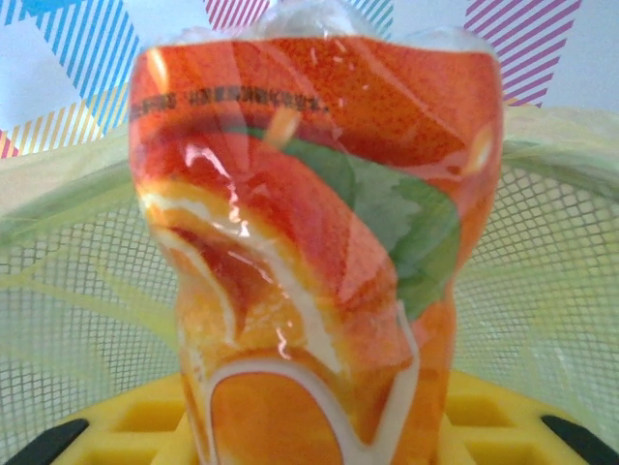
the spot at pixel [510, 46] behind the spot at pixel [436, 212] (depth)	23.9 centimetres
the spot at pixel [572, 147] camera range	10.2 centimetres
the spot at pixel [41, 141] camera depth	43.2 centimetres
the spot at pixel [513, 229] depth value	11.7 centimetres
